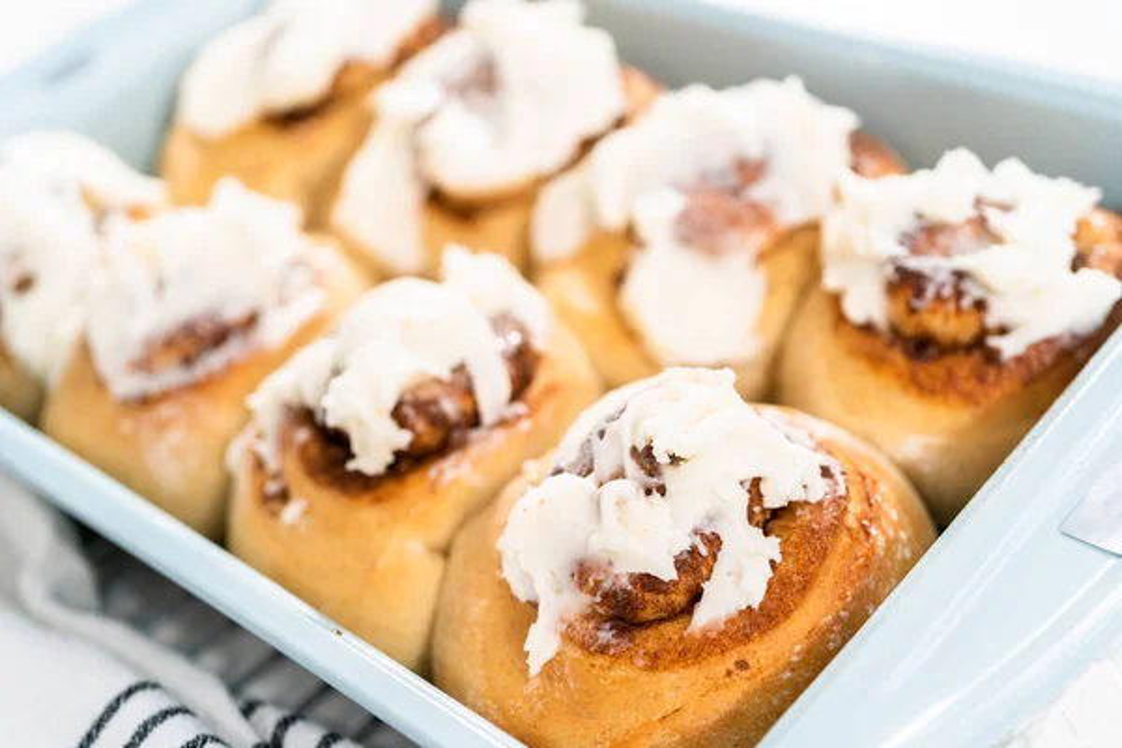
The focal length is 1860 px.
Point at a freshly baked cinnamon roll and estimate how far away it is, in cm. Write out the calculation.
Location: (674, 571)
Opposite edges: (434, 668), (902, 477)
Size in the image = sqrt((902 - 434)^2 + (668 - 477)^2) = 505 px
True size ≈ 9.0 cm
Distance from the camera = focal length * true size / size in the image = 1860 * 9.0 / 505 = 33.1 cm
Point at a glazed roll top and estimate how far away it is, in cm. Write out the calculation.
Location: (705, 206)
Opposite edges: (619, 288), (844, 109)
Size in the image = sqrt((844 - 619)^2 + (288 - 109)^2) = 288 px
True size ≈ 6.4 cm
Distance from the camera = focal length * true size / size in the image = 1860 * 6.4 / 288 = 41.3 cm
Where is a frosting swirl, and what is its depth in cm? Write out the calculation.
Location: (657, 507)
Opposite edges: (515, 593), (799, 436)
Size in the image = sqrt((799 - 515)^2 + (593 - 436)^2) = 325 px
True size ≈ 5.7 cm
Distance from the camera = focal length * true size / size in the image = 1860 * 5.7 / 325 = 32.6 cm
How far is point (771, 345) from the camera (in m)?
0.407
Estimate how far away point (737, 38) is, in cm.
46.8
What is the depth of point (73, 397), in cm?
43.0
